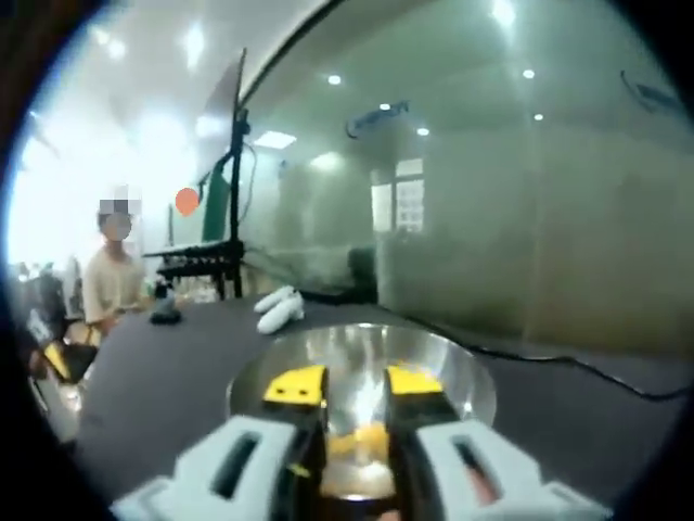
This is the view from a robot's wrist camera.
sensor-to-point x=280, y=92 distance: 949 mm
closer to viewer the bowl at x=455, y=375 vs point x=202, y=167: the bowl at x=455, y=375
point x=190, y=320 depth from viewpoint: 429 mm
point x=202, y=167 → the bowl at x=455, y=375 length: 1045 mm
